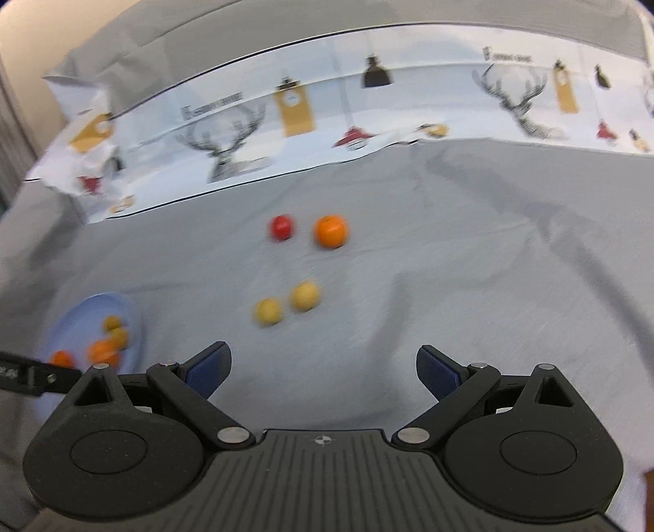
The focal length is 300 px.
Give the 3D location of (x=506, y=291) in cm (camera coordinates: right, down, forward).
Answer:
(16.9, 1.5, 24.9)

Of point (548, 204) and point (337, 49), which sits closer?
point (548, 204)

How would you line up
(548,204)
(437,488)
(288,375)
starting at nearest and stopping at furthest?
(437,488)
(288,375)
(548,204)

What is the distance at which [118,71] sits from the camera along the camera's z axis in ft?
1.359

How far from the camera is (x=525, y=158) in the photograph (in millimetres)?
377

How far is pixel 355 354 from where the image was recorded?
24.3 cm

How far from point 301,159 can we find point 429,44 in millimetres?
328

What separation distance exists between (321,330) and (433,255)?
135mm

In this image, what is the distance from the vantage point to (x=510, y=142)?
40.9cm

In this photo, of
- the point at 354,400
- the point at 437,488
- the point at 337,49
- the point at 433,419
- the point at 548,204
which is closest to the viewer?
the point at 437,488

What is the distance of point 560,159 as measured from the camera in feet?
1.208

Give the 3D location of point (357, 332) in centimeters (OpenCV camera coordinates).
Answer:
(2.7, 4.8, 25.8)

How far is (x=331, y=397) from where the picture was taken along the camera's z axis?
0.729 ft

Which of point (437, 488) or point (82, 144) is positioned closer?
point (437, 488)

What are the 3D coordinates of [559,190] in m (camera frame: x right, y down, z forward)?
(0.324, -0.116, 0.320)

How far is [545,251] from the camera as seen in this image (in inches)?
10.53

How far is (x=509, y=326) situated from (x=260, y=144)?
505mm

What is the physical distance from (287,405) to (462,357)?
0.468 feet

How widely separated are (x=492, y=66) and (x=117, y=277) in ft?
2.442

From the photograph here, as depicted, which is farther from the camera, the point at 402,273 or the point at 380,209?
the point at 380,209

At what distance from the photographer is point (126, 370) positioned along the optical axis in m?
0.251

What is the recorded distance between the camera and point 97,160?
47.6 centimetres

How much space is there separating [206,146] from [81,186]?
0.903ft
